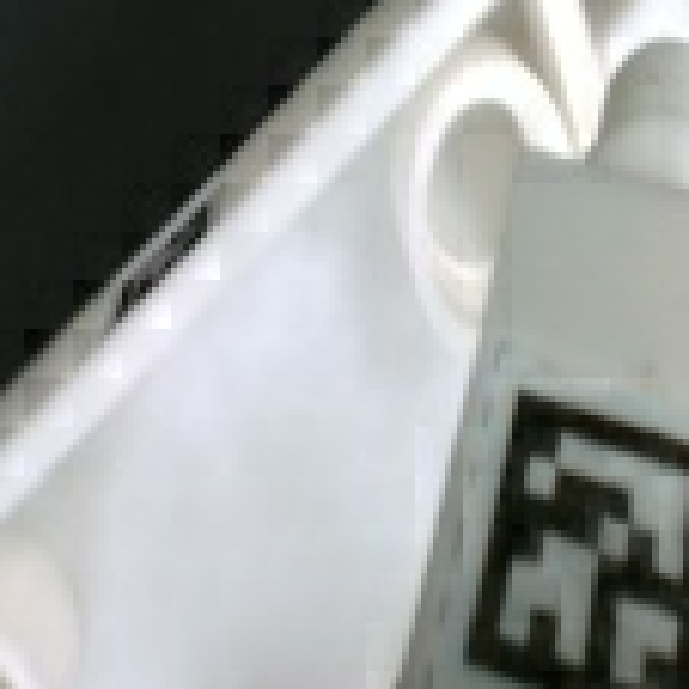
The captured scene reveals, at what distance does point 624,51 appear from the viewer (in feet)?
0.610

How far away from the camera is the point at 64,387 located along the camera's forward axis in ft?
0.613

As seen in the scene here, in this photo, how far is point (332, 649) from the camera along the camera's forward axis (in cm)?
22.4

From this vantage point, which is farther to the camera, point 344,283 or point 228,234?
point 344,283

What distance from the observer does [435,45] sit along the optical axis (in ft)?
0.603

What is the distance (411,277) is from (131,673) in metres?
0.080

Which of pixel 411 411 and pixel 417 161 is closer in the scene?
pixel 417 161

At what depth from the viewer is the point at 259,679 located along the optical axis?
0.736ft

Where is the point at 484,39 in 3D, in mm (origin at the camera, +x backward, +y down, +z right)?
(-196, -35, 29)

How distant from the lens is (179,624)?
0.222m

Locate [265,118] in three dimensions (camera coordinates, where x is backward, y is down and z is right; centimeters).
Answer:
(-20.4, -2.6, -1.6)

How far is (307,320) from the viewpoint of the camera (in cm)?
21.2

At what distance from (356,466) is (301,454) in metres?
0.012

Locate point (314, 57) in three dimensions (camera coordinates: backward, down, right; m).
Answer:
(-0.203, -0.033, -0.006)

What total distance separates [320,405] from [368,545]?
2.2cm

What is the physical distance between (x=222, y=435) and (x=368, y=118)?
5.8cm

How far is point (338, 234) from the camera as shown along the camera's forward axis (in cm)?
21.0

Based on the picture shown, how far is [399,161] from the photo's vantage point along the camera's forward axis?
7.85 inches

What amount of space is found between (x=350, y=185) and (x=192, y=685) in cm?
7.4

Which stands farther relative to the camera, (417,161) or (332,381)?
(332,381)
